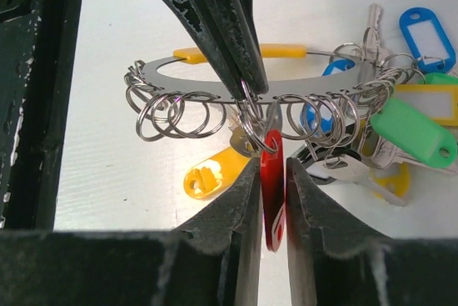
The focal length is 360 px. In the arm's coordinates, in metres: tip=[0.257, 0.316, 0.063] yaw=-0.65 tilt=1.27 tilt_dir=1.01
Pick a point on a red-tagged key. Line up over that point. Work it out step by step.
Red-tagged key: at (271, 160)
Spot straight below the gripper: (273, 164)
Offset right in the image ~ 0.007 m
Offset up in the image ~ -0.006 m
Image right, in the arm's axes = (cos(yaw), sin(yaw)) = (cos(-0.65), sin(-0.65)) = (0.796, -0.605)
Image up, in the arm's axes = (-sin(yaw), cos(yaw)) = (0.605, 0.796)
Move = offset right * image right + offset up * image up = 0.007 * (0.796, -0.605) + (-0.006) * (0.605, 0.796) = (0.002, -0.009) m
Target = tip + move = (0.257, 0.316) + (0.002, -0.009) = (0.259, 0.307) m
Length of the move = sqrt(0.002**2 + (-0.009)**2) = 0.009 m
Lined up before moving (within 0.02 m)? 0.009 < 0.02, so yes
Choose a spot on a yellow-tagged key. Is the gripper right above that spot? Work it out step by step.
Yellow-tagged key: at (445, 102)
Spot straight below the gripper: (273, 164)
Offset right in the image ~ 0.081 m
Offset up in the image ~ 0.041 m
Image right, in the arm's axes = (cos(yaw), sin(yaw)) = (cos(-0.65), sin(-0.65)) = (0.796, -0.605)
Image up, in the arm's axes = (-sin(yaw), cos(yaw)) = (0.605, 0.796)
Move = offset right * image right + offset up * image up = 0.081 * (0.796, -0.605) + 0.041 * (0.605, 0.796) = (0.089, -0.016) m
Target = tip + move = (0.257, 0.316) + (0.089, -0.016) = (0.346, 0.300) m
Length of the move = sqrt(0.089**2 + (-0.016)**2) = 0.090 m
Lined up (within 0.02 m)? 0.090 >= 0.02, so no
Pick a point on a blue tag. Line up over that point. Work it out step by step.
Blue tag: at (420, 27)
Spot straight below the gripper: (273, 164)
Offset right in the image ~ 0.077 m
Offset up in the image ~ 0.095 m
Image right, in the arm's axes = (cos(yaw), sin(yaw)) = (cos(-0.65), sin(-0.65)) = (0.796, -0.605)
Image up, in the arm's axes = (-sin(yaw), cos(yaw)) = (0.605, 0.796)
Move = offset right * image right + offset up * image up = 0.077 * (0.796, -0.605) + 0.095 * (0.605, 0.796) = (0.119, 0.029) m
Target = tip + move = (0.257, 0.316) + (0.119, 0.029) = (0.376, 0.345) m
Length of the move = sqrt(0.119**2 + 0.029**2) = 0.122 m
Lined up before moving (within 0.02 m)? 0.122 >= 0.02, so no
